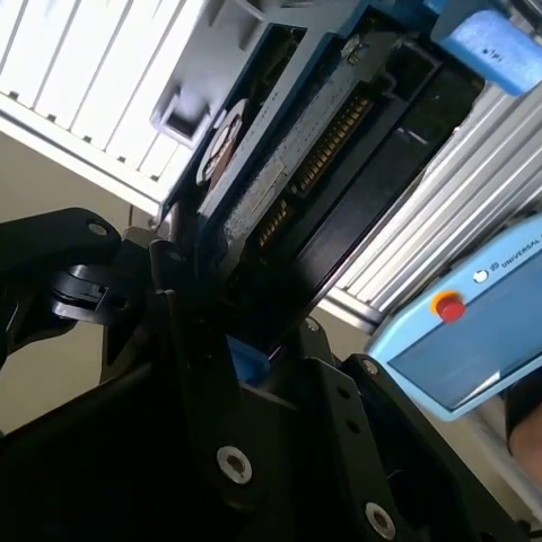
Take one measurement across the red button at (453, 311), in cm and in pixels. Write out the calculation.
Physical size ≈ 3.1 cm
Endpoints: (441, 299), (460, 318)
Size in the image = sqrt((460 - 441)^2 + (318 - 299)^2) = 27 px
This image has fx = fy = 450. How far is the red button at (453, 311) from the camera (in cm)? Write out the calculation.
Depth = focal length * physical size / size in the image = 450 * 3.1 / 27 = 51.7 cm
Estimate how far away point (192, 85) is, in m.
0.433
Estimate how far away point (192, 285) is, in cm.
10.7
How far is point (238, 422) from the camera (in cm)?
7.2
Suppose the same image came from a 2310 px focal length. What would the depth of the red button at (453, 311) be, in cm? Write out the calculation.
Depth = focal length * physical size / size in the image = 2310 * 3.1 / 27 = 265.2 cm
